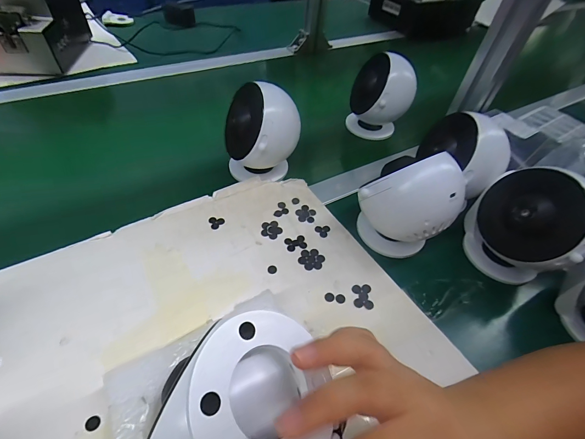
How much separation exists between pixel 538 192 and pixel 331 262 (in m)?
0.225

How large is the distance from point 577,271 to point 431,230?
0.167 metres

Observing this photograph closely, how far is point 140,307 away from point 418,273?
302mm

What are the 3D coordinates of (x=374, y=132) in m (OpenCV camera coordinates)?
(0.145, -0.154, 0.555)

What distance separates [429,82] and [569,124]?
0.600 metres

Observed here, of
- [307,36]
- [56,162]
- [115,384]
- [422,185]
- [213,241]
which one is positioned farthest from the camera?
[56,162]

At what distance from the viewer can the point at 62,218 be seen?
1.131 meters

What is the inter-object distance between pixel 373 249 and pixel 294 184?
139 mm

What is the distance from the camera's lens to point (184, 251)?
1.169ft

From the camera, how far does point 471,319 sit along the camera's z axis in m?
0.335

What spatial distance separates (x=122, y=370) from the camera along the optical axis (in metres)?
0.235

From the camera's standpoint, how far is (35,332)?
285 mm

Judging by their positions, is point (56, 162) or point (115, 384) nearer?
point (115, 384)

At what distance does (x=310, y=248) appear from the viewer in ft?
1.227

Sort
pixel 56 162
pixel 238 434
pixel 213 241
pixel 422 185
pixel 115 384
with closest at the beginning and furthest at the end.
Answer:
pixel 238 434
pixel 115 384
pixel 422 185
pixel 213 241
pixel 56 162

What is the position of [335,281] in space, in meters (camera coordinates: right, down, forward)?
(0.048, 0.069, 0.348)

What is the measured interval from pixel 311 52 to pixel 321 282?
0.662 metres

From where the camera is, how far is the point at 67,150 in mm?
1087

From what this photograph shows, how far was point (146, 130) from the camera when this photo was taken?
119.7 cm

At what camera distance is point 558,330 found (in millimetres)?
335

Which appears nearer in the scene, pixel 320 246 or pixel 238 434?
pixel 238 434

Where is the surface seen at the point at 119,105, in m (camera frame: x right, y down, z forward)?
(-0.623, -0.412, 1.128)

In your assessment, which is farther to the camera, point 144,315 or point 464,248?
point 464,248
